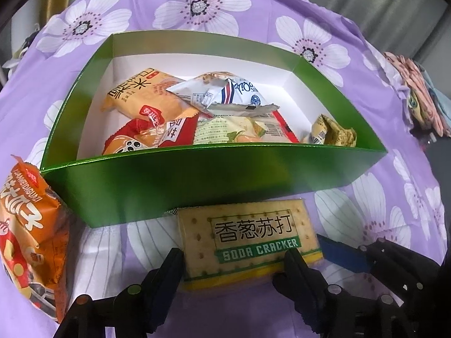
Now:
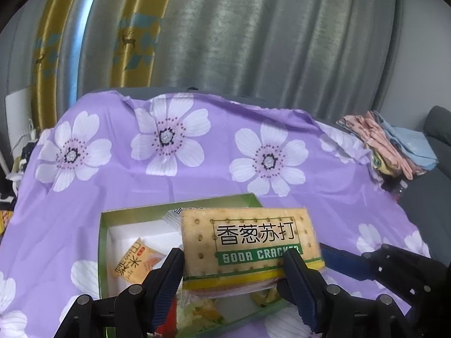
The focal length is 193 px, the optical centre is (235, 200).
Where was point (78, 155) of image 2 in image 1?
[89, 26]
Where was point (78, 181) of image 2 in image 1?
[84, 46]
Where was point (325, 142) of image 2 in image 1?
[368, 60]
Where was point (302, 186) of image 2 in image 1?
[340, 89]
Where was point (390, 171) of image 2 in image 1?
[422, 118]
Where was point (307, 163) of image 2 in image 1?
[347, 71]
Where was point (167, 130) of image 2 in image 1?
[201, 0]
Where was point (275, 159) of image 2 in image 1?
[315, 55]
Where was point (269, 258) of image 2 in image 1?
moved
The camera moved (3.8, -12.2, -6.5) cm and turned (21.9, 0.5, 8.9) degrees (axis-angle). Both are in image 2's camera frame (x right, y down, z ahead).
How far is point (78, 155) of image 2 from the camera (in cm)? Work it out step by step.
Match in image 1: (89, 26)
Lens distortion: too large to triangulate
Depth by eye ≈ 39.1 cm
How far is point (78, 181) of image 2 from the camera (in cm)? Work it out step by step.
Match in image 1: (84, 46)
Lens distortion: too large to triangulate
Depth by eye ≈ 35.5 cm
